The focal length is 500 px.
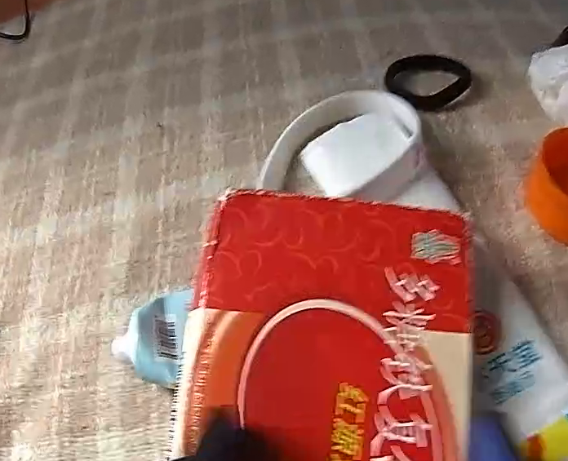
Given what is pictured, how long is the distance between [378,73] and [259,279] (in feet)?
0.451

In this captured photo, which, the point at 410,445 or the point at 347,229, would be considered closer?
the point at 410,445

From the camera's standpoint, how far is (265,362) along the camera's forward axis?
12.1 cm

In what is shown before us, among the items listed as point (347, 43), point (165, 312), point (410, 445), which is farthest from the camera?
point (347, 43)

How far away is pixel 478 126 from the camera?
0.202m

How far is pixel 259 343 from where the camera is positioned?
0.123 meters

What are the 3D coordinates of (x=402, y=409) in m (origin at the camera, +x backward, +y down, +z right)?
(-0.112, 0.042, 0.028)

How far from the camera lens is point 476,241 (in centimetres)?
16.9

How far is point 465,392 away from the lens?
11.2 cm

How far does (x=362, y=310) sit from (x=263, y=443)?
0.136 ft

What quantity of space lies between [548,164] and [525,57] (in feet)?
0.301

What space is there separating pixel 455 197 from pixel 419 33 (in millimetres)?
110

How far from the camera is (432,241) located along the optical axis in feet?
0.436

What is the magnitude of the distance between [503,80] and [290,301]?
6.49 inches

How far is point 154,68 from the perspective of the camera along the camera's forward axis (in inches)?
9.72

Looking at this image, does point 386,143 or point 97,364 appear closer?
point 97,364

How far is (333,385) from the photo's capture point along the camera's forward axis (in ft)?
0.382

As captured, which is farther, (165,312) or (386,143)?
(386,143)

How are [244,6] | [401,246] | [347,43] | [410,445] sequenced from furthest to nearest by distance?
1. [244,6]
2. [347,43]
3. [401,246]
4. [410,445]

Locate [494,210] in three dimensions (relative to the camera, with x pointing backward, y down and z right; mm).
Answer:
(-177, -9, 78)

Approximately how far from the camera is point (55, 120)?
0.777ft

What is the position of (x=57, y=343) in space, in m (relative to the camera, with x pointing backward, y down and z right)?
(-0.167, 0.038, -0.083)

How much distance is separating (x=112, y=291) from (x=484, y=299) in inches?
5.04
